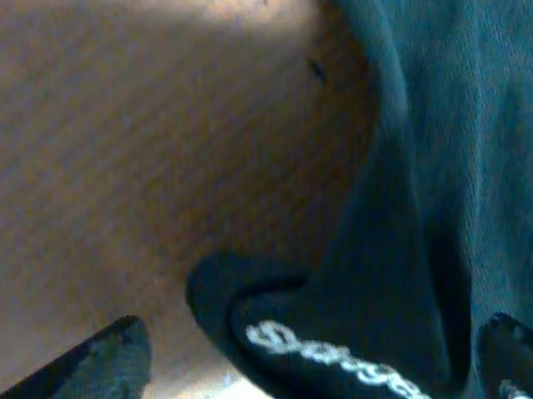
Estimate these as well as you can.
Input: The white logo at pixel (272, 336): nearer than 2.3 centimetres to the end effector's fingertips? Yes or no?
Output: Yes
